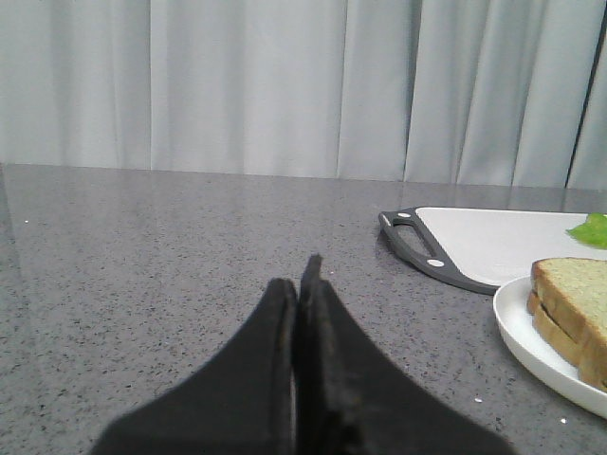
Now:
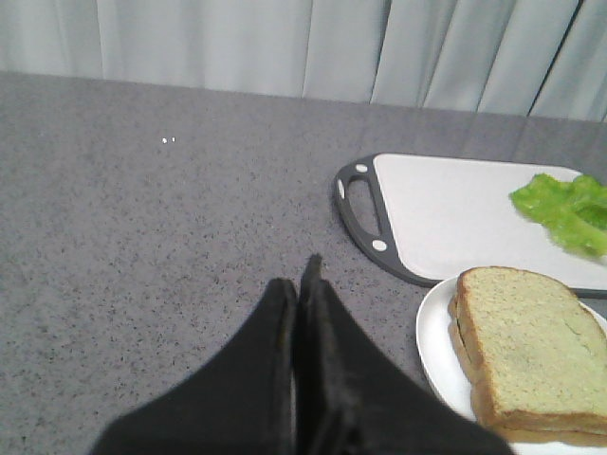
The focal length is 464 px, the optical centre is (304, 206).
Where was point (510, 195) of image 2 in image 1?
[568, 231]
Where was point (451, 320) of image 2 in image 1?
[534, 316]
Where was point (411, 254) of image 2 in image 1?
[472, 269]
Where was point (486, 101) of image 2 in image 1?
[519, 177]
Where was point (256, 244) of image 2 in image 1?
[302, 264]
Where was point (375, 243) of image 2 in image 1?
[430, 261]
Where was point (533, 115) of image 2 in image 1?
[570, 187]
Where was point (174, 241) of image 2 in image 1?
[215, 262]
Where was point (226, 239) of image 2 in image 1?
[269, 261]
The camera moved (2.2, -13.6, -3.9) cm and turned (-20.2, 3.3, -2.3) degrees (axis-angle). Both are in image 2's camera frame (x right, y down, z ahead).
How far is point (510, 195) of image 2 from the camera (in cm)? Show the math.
In image 1: (568, 231)
Lens distortion: small
With the camera's turn undone = (568, 231) rotated by (20.2, -3.3, 2.3) degrees = (545, 75)
Parallax in y = 75 − 195 = -120 px
Pixels from centre = 75 − 206 = -131 px
Depth = (focal length × move down − pixels from centre × move ahead) ÷ parallax = (464 × (-13.6) − (-131) × (-3.9)) ÷ (-120) = (-6310.4 − 510.9) ÷ (-120) = -6821.3 ÷ (-120) = 56.8 cm
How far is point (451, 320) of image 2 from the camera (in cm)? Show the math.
In image 1: (534, 316)
Lens distortion: small
With the camera's turn undone = (534, 316) rotated by (20.2, -3.3, 2.3) degrees = (496, 158)
Parallax in y = 158 − 320 = -162 px
Pixels from centre = 158 − 206 = -48 px
Depth = (focal length × move down − pixels from centre × move ahead) ÷ parallax = (464 × (-13.6) − (-48) × (-3.9)) ÷ (-162) = (-6310.4 − 187.2) ÷ (-162) = -6497.6 ÷ (-162) = 40.1 cm
